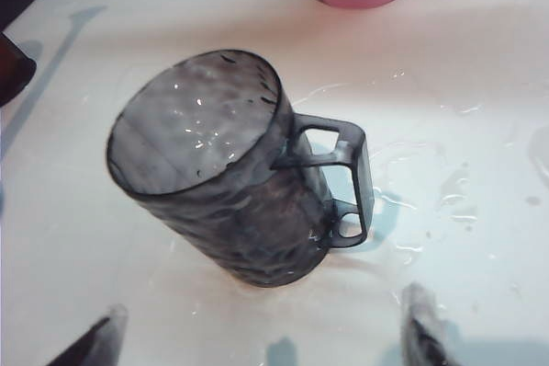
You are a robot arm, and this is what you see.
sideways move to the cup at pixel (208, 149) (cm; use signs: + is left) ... 4.1
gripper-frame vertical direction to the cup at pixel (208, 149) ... down
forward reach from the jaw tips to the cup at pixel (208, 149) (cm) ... 12.6
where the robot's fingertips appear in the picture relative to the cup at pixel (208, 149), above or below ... below
